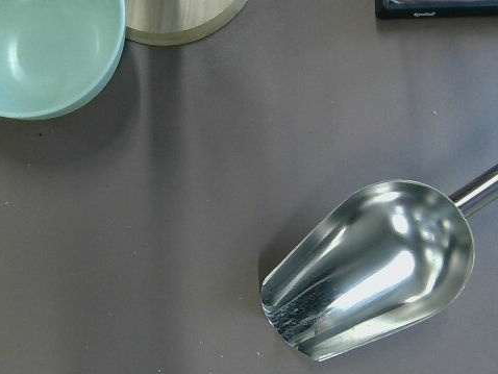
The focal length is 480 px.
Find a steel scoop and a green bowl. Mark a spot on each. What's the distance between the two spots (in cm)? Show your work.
Steel scoop: pixel (371, 270), depth ≈ 34.1 cm
Green bowl: pixel (24, 46), depth ≈ 36.7 cm
Offset in the image plane ≈ 30.6 cm
Depth offset = 36.7 - 34.1 = 2.6 cm
Distance = √(offset in the image plane² + depth offset²) = √(30.6² + 2.6²) = 30.7 cm
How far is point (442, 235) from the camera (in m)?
0.325
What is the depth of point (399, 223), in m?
0.334
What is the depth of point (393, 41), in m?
0.369
